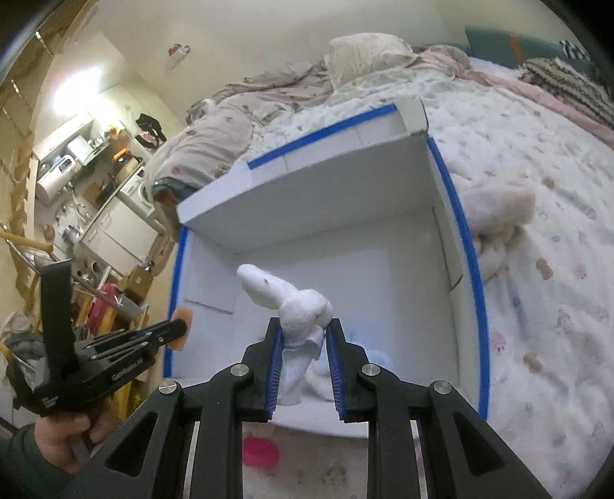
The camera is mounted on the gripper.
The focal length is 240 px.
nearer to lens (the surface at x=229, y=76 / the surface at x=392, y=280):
The surface at x=392, y=280
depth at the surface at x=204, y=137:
660 mm
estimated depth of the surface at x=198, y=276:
327 mm
